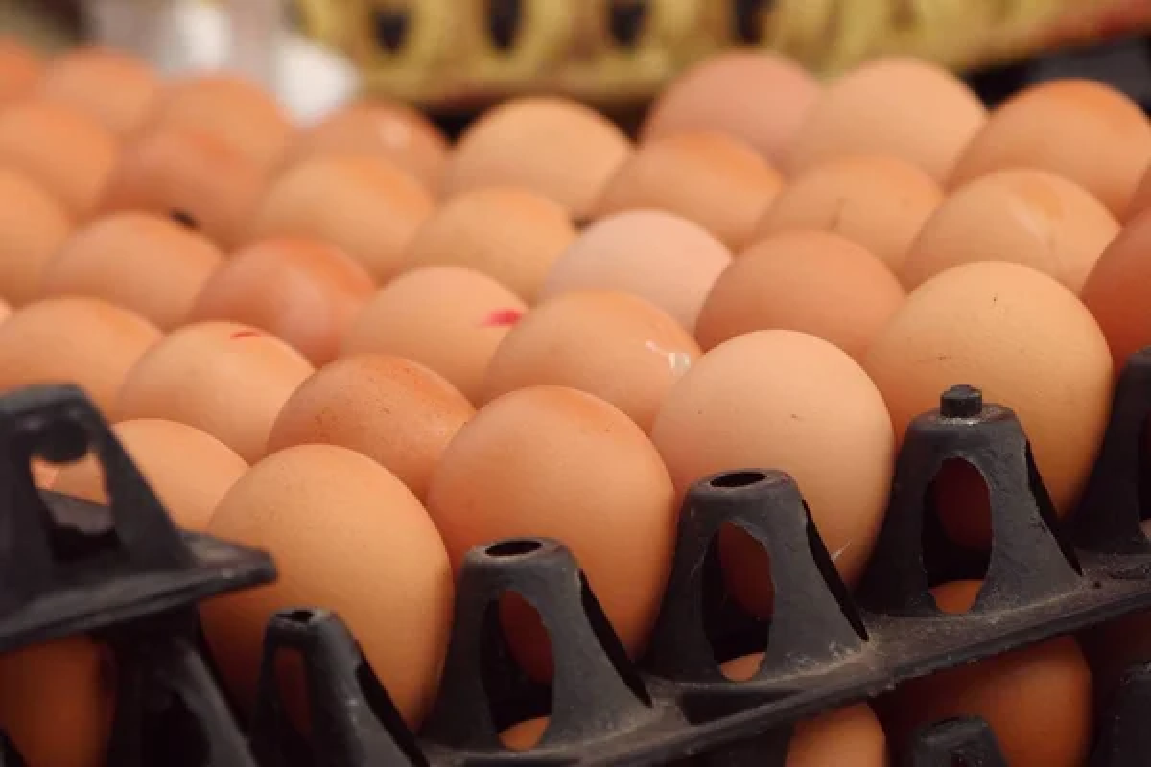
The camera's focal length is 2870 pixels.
The real-world width of the light brown egg seen at x=563, y=505 is close to 47 millimetres.
The egg shell seen at x=336, y=568 is approximately 46 millimetres in width.
